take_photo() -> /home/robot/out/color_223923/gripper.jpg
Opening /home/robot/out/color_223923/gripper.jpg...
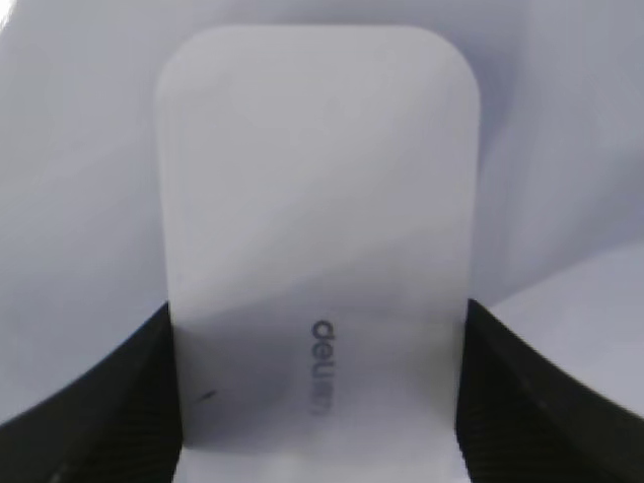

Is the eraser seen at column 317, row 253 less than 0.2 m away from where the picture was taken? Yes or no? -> Yes.
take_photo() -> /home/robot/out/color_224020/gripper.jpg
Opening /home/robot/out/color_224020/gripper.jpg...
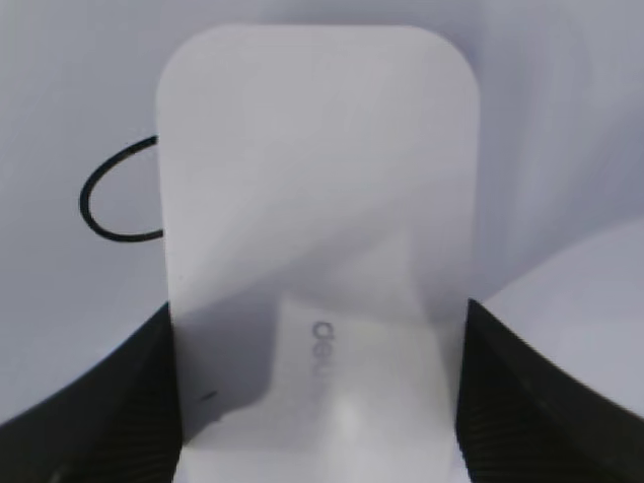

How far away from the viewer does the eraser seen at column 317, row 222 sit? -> 0.097 m.
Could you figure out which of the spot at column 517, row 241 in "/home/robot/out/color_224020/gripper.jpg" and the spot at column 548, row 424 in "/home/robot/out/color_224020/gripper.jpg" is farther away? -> The spot at column 517, row 241 in "/home/robot/out/color_224020/gripper.jpg".
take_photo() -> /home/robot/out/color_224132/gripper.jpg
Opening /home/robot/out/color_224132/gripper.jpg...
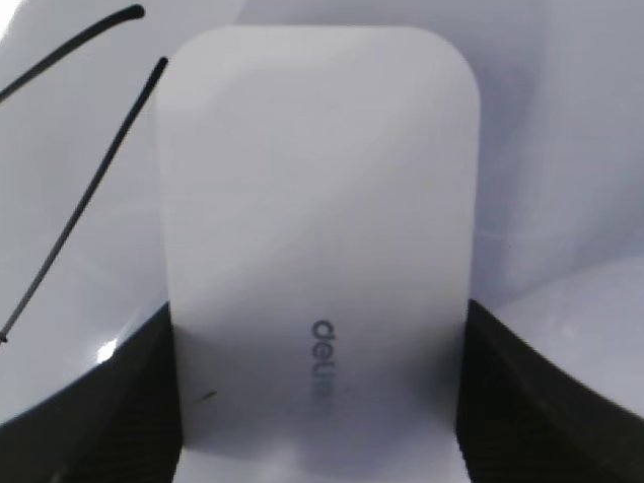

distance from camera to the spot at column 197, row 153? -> 0.093 m.
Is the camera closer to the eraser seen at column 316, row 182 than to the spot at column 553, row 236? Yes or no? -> Yes.
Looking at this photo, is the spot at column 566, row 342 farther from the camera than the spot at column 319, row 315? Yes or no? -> Yes.
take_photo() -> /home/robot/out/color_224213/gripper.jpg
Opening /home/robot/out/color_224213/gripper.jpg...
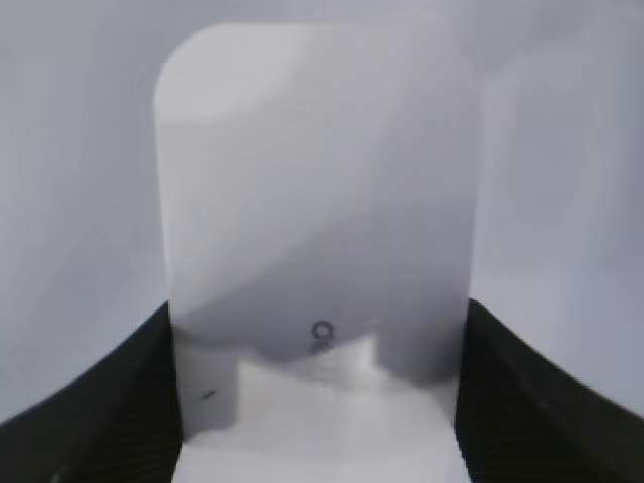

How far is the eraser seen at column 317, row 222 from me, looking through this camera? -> 0.097 m.
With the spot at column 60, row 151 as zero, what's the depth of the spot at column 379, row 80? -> -0.117 m.
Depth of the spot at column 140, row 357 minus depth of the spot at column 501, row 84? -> -0.125 m.
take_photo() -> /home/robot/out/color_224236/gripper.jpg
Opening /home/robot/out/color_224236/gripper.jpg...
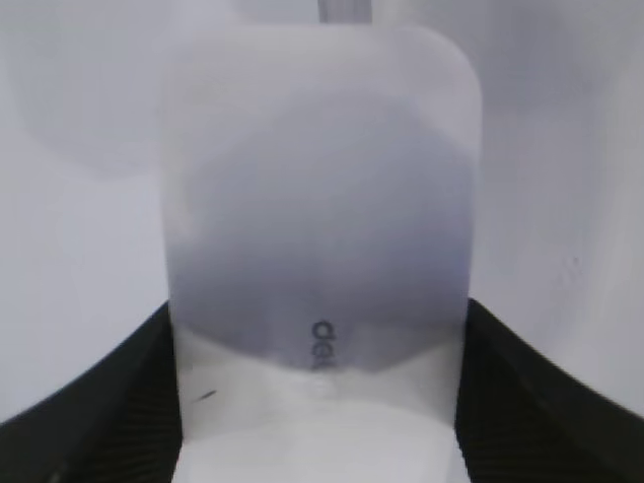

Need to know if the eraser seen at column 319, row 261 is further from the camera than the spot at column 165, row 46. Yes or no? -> No.
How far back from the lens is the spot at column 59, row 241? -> 0.235 m.
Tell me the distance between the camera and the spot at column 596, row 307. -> 0.290 m.
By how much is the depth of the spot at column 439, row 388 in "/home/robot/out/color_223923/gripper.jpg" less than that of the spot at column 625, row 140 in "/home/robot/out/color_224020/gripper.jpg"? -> 0.021 m.
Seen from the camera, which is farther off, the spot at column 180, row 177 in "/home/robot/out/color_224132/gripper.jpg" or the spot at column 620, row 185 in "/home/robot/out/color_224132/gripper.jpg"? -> The spot at column 620, row 185 in "/home/robot/out/color_224132/gripper.jpg".
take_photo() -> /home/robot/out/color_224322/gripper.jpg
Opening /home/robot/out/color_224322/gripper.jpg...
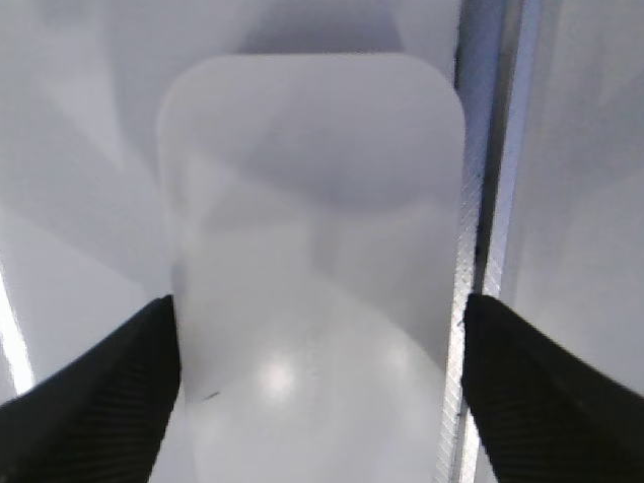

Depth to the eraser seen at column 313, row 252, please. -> 0.115 m.
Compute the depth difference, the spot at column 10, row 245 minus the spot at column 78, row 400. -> 0.066 m.
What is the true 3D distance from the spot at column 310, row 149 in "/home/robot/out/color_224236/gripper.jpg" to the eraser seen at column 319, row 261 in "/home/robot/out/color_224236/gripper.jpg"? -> 0.022 m.
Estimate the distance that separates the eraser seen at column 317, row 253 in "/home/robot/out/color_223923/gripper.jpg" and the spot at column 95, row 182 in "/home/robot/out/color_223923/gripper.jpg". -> 0.076 m.
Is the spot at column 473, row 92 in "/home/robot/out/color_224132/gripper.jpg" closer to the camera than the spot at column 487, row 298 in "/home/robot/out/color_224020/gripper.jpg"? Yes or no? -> Yes.
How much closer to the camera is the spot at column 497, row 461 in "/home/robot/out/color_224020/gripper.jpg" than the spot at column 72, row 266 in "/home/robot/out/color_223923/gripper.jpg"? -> 0.057 m.
